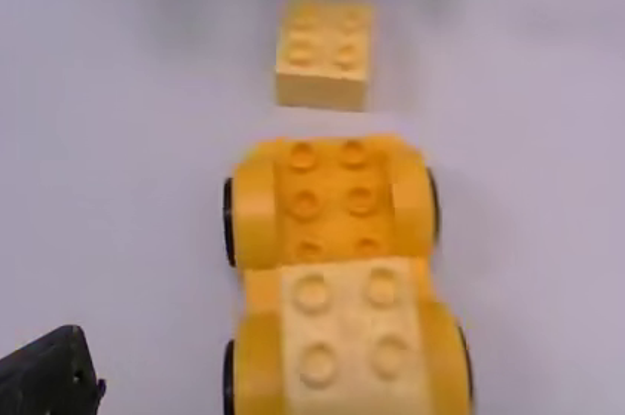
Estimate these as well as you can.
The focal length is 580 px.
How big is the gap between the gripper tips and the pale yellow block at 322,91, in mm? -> 125 millimetres
